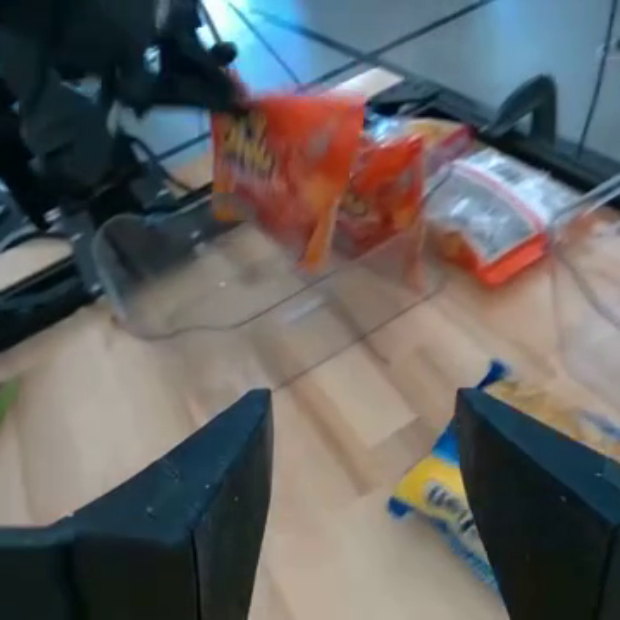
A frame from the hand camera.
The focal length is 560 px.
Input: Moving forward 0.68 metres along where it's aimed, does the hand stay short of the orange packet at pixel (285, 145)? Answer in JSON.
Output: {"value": false}
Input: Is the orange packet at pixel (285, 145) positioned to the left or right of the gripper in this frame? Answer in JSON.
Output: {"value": "left"}
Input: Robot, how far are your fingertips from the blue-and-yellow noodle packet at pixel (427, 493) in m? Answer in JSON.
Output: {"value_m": 0.223}
